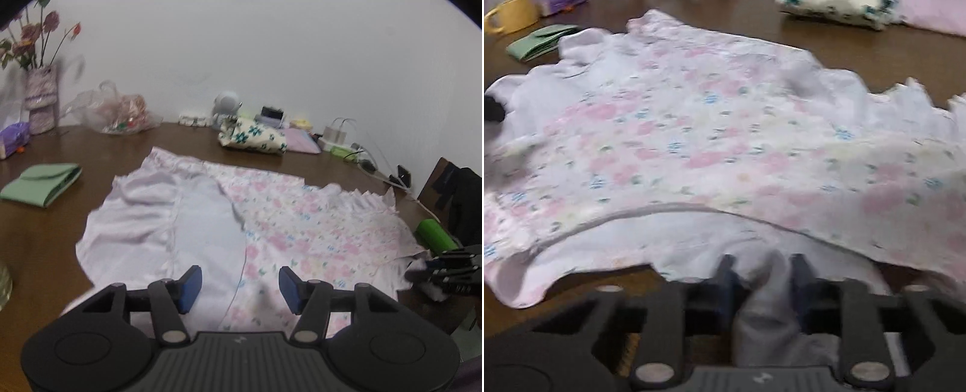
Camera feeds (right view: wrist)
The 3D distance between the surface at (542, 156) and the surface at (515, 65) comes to 378 millimeters.
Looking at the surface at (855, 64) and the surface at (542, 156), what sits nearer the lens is the surface at (542, 156).
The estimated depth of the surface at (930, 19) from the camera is 486 millimeters.
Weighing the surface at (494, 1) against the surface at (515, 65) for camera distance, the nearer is the surface at (515, 65).
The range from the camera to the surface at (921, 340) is 65 millimeters.
